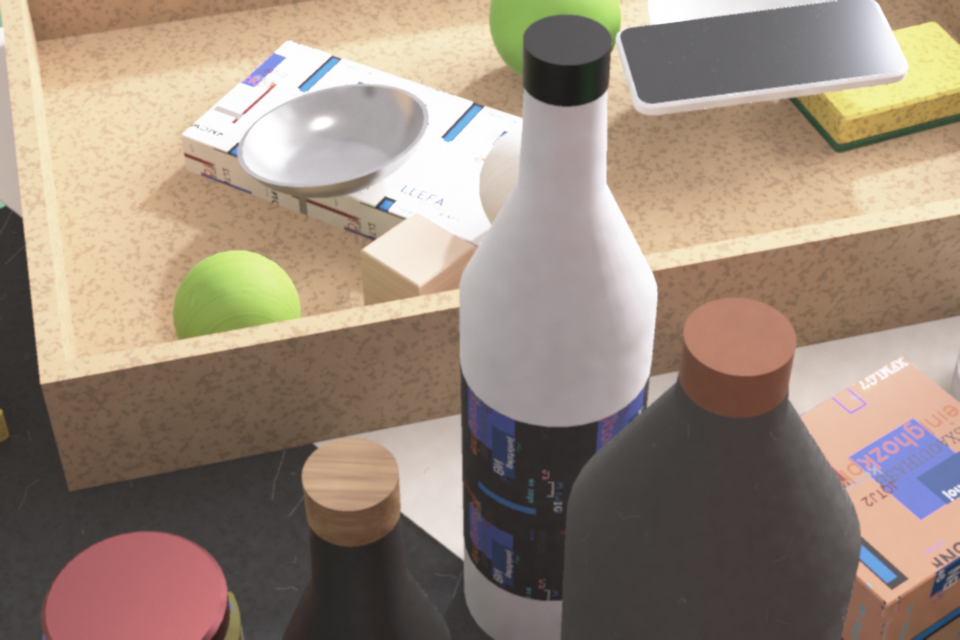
[request] Next: the cube at pixel 413,261 or point 200,23, which is closer to the camera? Answer in a sentence.
[reply] For the cube at pixel 413,261 versus point 200,23, closer to the camera is the cube at pixel 413,261.
[request] distance camera the bottle at pixel 547,336
Answer in a sentence.
[reply] The bottle at pixel 547,336 lies at roughly 61.4cm from the camera.
[request] Quick check: how far is point 3,504 from the bowl at pixel 334,140? Answer in a sentence.
[reply] A string stretched from point 3,504 to the bowl at pixel 334,140 would measure 28.3cm.
[request] Camera distance of the bowl at pixel 334,140? Answer in a sentence.
[reply] The scene depth at the bowl at pixel 334,140 is 95.9cm.
[request] Depth of point 652,390 from the viewer? Answer in a sentence.
[reply] The camera sees point 652,390 at a depth of 86.3cm.
[request] What's the camera depth reading for the sponge at pixel 897,102? Answer in a sentence.
[reply] Seen from the camera, the sponge at pixel 897,102 lies at a depth of 99.1cm.
[request] Which is closer: point 3,504, point 226,195? Answer in a sentence.
[reply] Of point 226,195 and point 3,504, the one nearer the lens is point 3,504.
[request] Taking depth into account, what's the distance between the bottle at pixel 547,336 and the sponge at pixel 897,102? Answer in a sentence.
[reply] The Euclidean distance from the bottle at pixel 547,336 to the sponge at pixel 897,102 measures 45.8cm.
